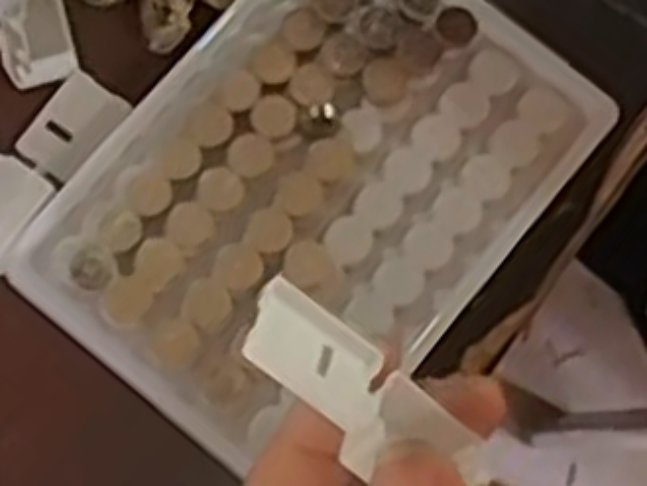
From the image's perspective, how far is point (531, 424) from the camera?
1034 mm

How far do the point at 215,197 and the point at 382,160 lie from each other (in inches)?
1.71

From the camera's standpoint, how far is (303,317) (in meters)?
0.24

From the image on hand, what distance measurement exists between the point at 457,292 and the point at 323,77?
63mm

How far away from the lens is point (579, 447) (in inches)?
40.53

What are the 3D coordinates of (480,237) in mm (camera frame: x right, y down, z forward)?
(39, -2, 316)

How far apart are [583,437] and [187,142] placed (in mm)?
780

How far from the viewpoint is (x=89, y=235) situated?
0.30 meters

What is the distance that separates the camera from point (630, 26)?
337mm

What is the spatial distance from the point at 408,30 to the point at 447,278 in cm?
6.4

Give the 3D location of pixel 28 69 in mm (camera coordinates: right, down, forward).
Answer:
(-75, -44, 322)

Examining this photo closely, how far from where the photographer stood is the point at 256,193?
0.31 metres

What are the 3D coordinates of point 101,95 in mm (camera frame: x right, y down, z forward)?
(-57, -38, 325)

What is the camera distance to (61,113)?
324mm

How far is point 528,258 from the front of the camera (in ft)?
1.07

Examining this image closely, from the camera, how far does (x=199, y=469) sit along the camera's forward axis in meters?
0.30

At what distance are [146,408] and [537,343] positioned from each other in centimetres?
77.1

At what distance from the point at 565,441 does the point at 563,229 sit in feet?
2.40
